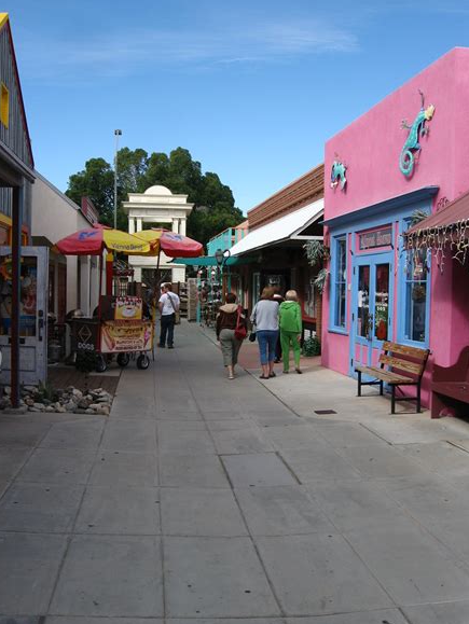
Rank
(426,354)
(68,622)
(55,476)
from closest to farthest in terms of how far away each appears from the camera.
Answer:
(68,622) → (55,476) → (426,354)

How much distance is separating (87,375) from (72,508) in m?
6.76

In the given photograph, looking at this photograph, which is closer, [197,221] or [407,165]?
[407,165]

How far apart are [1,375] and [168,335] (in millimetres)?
8421

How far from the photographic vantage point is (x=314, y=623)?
11.4ft

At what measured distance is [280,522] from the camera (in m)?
4.95

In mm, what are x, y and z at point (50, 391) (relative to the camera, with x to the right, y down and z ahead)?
(-2493, 1078, 9072)

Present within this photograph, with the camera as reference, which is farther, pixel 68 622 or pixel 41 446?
pixel 41 446

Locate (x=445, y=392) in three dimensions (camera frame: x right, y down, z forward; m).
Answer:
(2.49, 0.95, 7.95)

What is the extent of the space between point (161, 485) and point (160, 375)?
22.4ft

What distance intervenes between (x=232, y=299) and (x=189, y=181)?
177 feet

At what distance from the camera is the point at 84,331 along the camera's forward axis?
12416 millimetres

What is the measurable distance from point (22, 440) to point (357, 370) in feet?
16.6

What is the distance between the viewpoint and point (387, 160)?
10.3 meters

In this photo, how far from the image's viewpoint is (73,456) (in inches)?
255

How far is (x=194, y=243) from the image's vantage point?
1351cm

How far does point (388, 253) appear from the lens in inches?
398

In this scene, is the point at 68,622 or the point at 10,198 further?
the point at 10,198

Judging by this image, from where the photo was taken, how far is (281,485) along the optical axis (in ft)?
19.1

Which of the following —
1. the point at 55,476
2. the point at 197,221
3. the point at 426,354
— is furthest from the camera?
the point at 197,221

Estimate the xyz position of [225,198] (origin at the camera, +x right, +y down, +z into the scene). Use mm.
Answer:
(-857, -11192, 66602)

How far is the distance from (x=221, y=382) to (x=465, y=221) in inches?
236

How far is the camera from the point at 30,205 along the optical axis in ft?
43.7
